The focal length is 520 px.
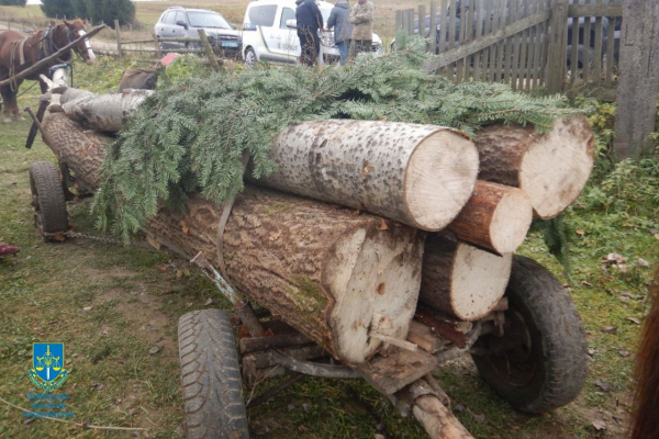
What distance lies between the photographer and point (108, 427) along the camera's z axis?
2.87 metres

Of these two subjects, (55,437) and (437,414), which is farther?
(55,437)

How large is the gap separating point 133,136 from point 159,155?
41cm

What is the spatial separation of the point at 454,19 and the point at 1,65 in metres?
10.5

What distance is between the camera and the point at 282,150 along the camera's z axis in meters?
2.77

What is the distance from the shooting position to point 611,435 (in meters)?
2.99

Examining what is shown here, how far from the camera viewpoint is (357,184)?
7.47 feet

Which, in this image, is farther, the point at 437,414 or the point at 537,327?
the point at 537,327

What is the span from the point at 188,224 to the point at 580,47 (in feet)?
18.5

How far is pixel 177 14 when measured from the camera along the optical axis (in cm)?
1823

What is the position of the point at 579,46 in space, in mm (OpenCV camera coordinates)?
(3158, -2186, 6578)

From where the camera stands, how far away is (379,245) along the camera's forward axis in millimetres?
2256

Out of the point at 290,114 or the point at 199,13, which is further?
the point at 199,13

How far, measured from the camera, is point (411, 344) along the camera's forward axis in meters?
2.28

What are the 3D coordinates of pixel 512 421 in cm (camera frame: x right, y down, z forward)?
(108, 119, 307)

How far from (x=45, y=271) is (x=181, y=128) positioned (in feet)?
9.00

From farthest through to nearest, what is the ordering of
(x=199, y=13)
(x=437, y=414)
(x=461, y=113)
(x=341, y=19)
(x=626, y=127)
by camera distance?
(x=199, y=13)
(x=341, y=19)
(x=626, y=127)
(x=461, y=113)
(x=437, y=414)

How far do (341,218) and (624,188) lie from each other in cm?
439

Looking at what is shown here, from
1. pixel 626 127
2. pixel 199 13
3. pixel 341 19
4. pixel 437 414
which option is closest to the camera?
pixel 437 414

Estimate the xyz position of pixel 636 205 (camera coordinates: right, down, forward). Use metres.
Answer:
(3.16, -0.14, 5.36)

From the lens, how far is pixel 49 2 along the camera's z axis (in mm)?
33312

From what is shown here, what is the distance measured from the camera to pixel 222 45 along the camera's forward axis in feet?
50.8

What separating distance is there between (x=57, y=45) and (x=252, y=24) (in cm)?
484
